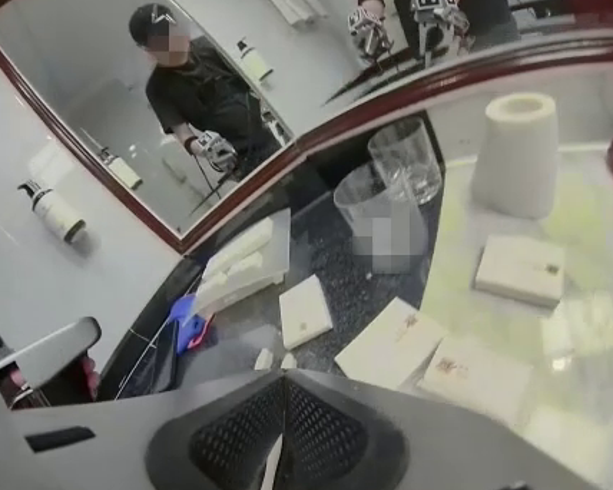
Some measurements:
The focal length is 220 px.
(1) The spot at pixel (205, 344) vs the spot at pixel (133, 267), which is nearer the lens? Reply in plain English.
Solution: The closer one is the spot at pixel (205, 344).
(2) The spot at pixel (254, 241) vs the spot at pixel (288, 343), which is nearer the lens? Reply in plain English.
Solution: The closer one is the spot at pixel (288, 343).
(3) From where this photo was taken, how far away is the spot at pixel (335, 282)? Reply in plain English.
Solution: The spot at pixel (335, 282) sits about 11.0 in away.
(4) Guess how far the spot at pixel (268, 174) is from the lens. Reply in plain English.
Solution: The depth is 17.0 in.
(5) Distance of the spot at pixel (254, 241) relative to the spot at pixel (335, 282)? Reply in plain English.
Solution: I'd say 7.5 in.
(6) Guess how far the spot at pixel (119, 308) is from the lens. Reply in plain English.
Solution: Roughly 15.5 in from the viewpoint.
